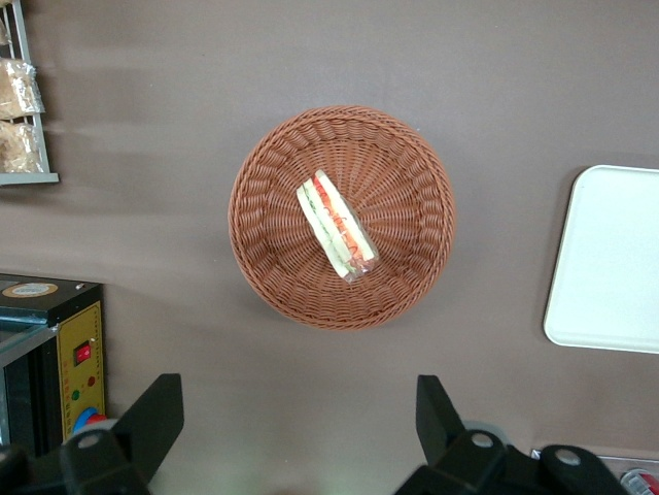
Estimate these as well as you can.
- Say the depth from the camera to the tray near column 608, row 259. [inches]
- About 22.5 inches
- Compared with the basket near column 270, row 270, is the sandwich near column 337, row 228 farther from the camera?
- No
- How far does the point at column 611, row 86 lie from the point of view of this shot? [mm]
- About 526 millimeters
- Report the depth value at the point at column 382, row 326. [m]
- About 0.608 meters
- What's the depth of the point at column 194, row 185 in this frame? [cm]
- About 56.9 centimeters
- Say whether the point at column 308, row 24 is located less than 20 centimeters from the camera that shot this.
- No
